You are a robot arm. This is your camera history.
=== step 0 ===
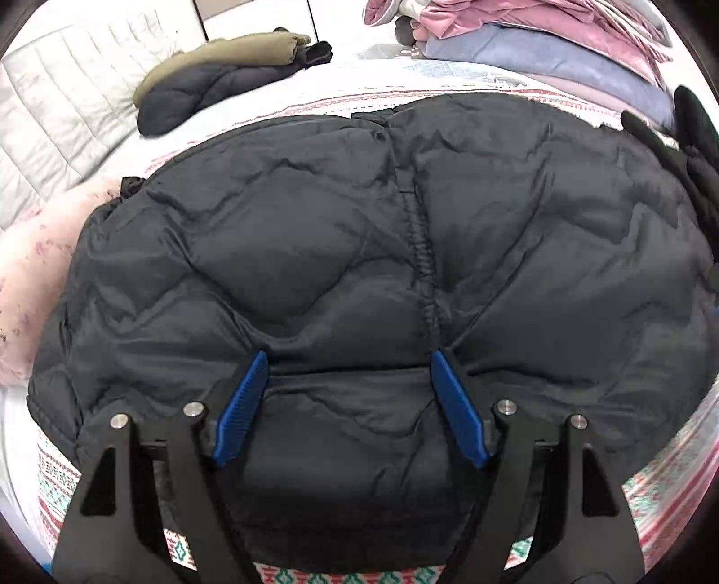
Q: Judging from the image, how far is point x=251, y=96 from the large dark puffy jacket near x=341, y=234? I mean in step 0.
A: 560 millimetres
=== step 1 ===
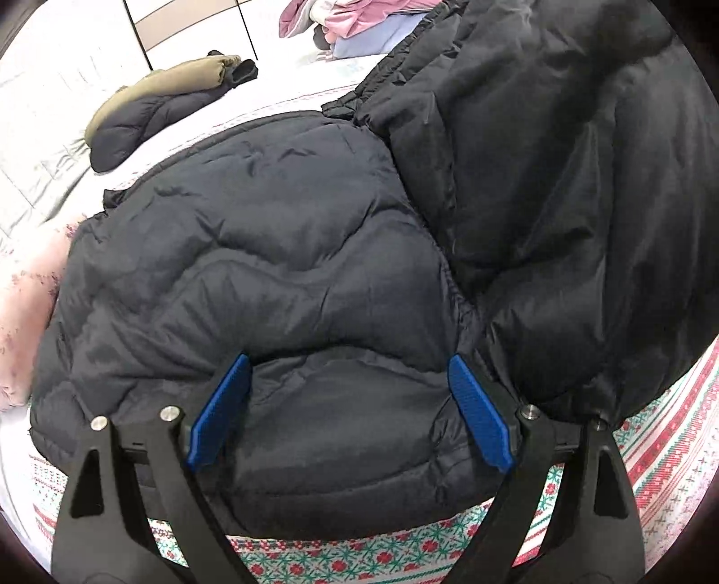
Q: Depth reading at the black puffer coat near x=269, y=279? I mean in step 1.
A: 120 millimetres
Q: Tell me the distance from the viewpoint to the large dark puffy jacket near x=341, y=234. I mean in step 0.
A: 133 millimetres
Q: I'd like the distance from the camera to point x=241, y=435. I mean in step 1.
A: 91 millimetres
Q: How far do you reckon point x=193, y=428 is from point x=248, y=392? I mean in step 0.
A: 27 millimetres
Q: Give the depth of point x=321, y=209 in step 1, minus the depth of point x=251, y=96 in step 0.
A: -338 millimetres
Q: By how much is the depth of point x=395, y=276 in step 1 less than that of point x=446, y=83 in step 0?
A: 282 millimetres
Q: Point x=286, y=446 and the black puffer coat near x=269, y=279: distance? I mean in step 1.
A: 71 millimetres
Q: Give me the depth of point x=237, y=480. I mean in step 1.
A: 80 millimetres
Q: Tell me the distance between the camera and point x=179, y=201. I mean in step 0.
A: 150 millimetres
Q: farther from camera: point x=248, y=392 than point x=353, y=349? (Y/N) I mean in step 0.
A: N
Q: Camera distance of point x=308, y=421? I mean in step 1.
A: 97 millimetres
